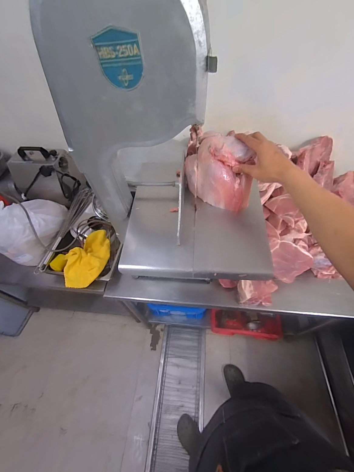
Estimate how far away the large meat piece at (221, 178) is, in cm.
55.4
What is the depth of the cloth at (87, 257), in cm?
86.5
